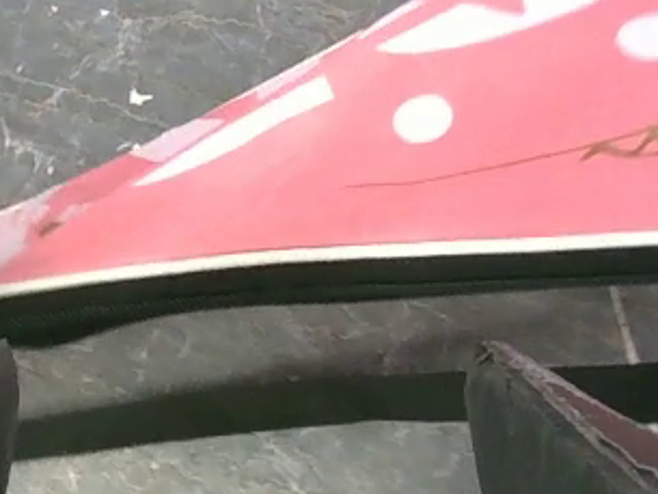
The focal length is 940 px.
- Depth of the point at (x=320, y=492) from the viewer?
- 368 mm
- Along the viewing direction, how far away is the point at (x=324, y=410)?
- 374 mm
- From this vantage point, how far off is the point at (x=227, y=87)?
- 406 mm
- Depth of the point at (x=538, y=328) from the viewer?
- 363 mm
